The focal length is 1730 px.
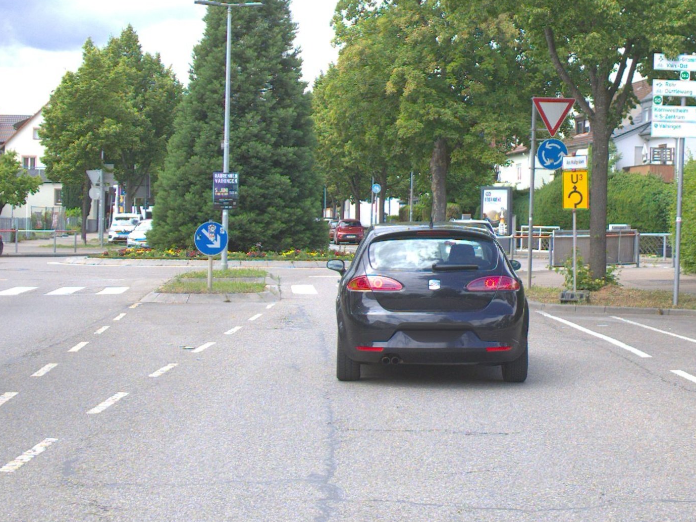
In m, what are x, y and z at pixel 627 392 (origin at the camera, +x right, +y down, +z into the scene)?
(2.47, 1.15, 15.27)

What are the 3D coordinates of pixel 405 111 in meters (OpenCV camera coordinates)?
(2.50, -6.51, 75.63)

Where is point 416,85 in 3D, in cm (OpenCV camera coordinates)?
(306, -779, 7689)

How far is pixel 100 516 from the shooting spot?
885cm

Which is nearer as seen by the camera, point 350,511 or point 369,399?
point 350,511

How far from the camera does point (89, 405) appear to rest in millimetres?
13810

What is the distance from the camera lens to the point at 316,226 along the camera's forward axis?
53777mm

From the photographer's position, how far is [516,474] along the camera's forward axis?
1038 centimetres

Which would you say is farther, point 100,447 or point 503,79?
point 503,79

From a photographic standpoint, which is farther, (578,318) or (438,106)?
(438,106)

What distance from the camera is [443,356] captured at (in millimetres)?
14522

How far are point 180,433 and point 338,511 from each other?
11.2ft

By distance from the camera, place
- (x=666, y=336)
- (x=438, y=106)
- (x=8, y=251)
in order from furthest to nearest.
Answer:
(x=438, y=106) > (x=8, y=251) > (x=666, y=336)

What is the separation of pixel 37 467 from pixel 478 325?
5.26 m

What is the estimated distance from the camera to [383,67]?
7608 cm

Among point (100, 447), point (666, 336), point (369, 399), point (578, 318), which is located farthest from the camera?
point (578, 318)

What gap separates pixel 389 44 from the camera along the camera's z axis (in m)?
74.9

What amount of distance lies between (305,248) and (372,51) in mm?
21955

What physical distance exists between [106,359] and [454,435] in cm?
720

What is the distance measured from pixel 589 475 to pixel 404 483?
1160 millimetres

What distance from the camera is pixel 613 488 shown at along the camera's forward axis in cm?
983

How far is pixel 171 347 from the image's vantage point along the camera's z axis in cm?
2002

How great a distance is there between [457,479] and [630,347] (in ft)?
34.3
